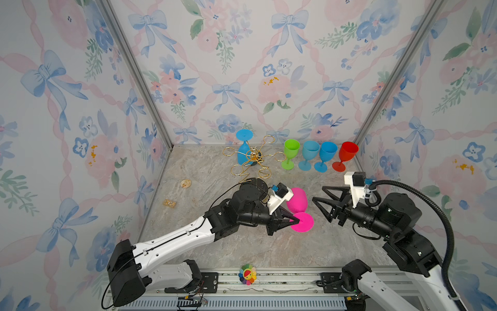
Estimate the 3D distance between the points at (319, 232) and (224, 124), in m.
0.773
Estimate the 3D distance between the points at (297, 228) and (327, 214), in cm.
11.7
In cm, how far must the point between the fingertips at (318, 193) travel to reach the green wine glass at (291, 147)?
44.9
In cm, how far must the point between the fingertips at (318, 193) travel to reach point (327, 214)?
7.3
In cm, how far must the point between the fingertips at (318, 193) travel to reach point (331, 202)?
7.5
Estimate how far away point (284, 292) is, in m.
0.739
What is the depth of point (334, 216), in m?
0.519
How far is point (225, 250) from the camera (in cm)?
83.9
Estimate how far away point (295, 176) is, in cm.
109.5
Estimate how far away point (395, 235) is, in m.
0.448
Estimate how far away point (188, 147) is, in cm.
122.7
